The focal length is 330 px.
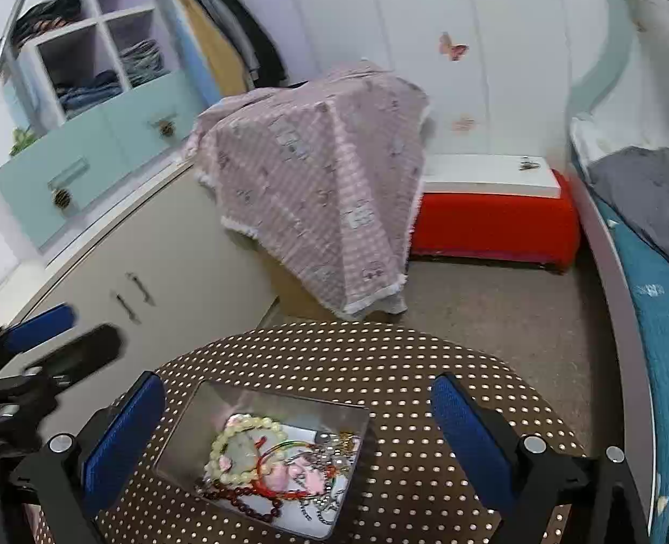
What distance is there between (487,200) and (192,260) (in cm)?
104.7

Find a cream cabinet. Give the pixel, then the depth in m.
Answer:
(125, 266), 0.728 m

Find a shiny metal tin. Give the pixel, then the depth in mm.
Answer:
[184, 438], 221 mm

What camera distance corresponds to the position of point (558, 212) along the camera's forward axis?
3.379ft

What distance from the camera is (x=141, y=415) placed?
0.270ft

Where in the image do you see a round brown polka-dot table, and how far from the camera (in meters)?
[404,389], 0.277 meters

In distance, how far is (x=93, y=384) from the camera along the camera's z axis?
63.4cm

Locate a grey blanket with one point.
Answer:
(668, 200)

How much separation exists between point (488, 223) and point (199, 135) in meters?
1.075

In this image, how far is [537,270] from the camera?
1.246 metres

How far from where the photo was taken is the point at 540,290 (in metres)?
1.169

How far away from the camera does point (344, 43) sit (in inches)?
47.03

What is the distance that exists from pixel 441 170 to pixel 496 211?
288 mm

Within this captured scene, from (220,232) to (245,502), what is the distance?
935 mm

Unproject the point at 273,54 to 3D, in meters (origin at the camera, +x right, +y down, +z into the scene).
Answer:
(-0.226, -0.921, 1.166)

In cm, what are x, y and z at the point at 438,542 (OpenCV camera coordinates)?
(8.1, 18.9, 16.9)

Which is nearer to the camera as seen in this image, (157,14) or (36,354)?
(36,354)

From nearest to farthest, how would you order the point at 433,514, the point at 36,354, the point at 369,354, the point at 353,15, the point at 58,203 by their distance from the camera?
the point at 433,514, the point at 369,354, the point at 36,354, the point at 58,203, the point at 353,15

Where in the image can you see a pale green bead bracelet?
(221, 448)

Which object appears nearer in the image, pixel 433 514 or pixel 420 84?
pixel 433 514

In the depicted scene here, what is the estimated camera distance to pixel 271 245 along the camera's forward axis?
3.602ft

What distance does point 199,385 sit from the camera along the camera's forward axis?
24.6cm

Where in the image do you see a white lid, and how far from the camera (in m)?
(485, 174), 1.187 m
